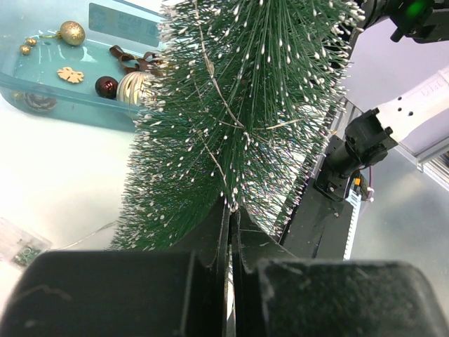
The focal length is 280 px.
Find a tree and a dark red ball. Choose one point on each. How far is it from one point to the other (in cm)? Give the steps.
Tree: pixel (233, 129), depth ≈ 13.2 cm
Dark red ball: pixel (106, 86), depth ≈ 43.0 cm
Difference across the image ≈ 22.4 cm
Depth difference = 43.0 − 13.2 = 29.8 cm
Distance = √(difference across the image² + depth difference²) = √(22.4² + 29.8²) = 37.3 cm
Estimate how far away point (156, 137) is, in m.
0.147
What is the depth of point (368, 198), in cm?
61.5
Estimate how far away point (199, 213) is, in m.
0.151
